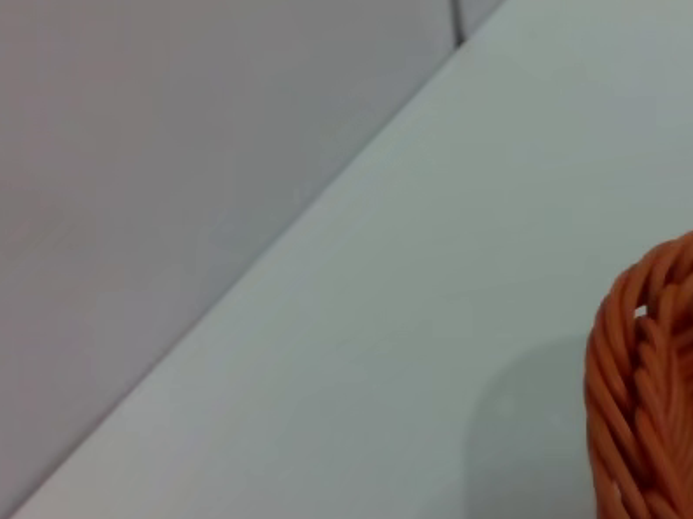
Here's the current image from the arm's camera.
How big is the depth gap between the table near column 573, row 152 and the wall near column 102, row 152? (Unit: cm) Leave out the unit. Answer: 7.1
Depth of the point at column 503, row 514 from the viewer? (Unit: cm) Leave out the unit. Answer: 29.3
How far from the camera would you say the point at column 667, row 186 is? (Unit: cm) Leave out the unit. Answer: 34.1
